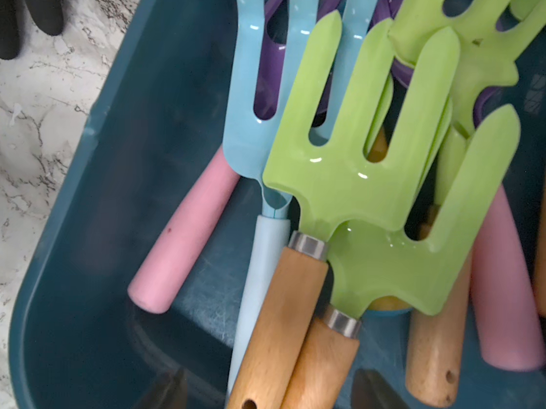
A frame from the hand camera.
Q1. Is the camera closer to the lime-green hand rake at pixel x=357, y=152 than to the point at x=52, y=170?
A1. Yes

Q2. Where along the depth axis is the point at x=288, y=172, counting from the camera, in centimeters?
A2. 15.4 cm

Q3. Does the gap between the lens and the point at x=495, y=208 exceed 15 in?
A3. No

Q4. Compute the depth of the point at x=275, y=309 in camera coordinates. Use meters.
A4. 0.147 m

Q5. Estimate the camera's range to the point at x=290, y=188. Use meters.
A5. 0.155 m

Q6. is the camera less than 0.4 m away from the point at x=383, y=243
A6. Yes

